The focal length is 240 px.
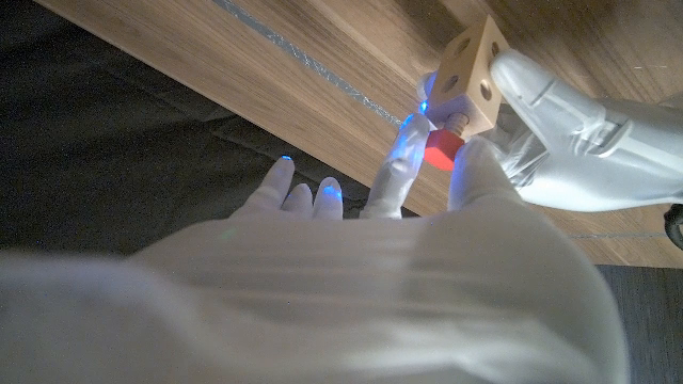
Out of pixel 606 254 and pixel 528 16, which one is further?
pixel 606 254

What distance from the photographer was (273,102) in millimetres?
450

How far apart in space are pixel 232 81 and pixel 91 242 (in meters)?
0.353

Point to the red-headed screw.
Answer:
(440, 150)

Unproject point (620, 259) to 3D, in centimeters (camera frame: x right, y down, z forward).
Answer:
(71.3, 14.3, 61.6)

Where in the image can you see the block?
(470,77)

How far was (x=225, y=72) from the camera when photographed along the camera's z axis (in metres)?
0.412

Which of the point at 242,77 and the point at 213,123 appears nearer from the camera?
the point at 242,77

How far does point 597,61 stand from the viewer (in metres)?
0.237

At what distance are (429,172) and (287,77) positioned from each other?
326 millimetres

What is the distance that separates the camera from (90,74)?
430mm

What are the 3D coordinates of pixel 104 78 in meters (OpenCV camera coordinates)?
(-0.445, -0.207, 0.437)

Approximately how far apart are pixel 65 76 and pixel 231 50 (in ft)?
1.044

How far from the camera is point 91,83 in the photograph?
430 millimetres

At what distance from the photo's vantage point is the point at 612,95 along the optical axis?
0.261 meters

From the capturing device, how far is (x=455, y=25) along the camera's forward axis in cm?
24.5

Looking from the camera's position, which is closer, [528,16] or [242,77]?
[528,16]

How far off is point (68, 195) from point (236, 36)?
14.98 inches

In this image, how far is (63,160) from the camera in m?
0.404
